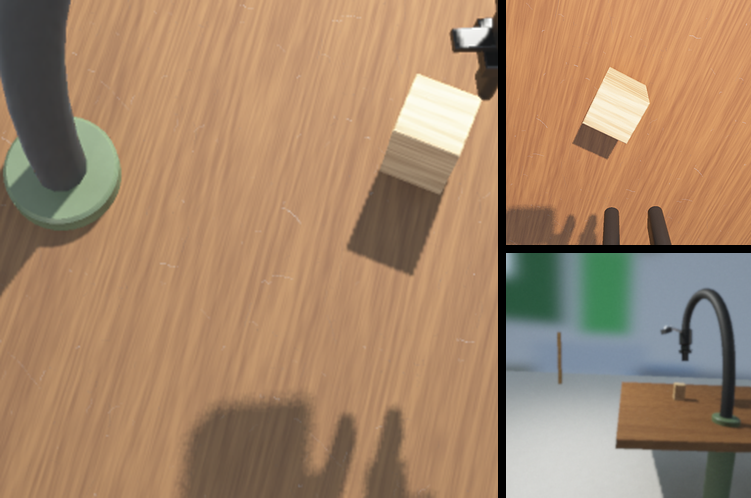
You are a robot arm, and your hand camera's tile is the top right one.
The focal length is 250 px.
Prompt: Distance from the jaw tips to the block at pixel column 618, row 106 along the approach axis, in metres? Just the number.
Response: 0.110

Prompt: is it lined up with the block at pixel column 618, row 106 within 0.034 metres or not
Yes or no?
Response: No.

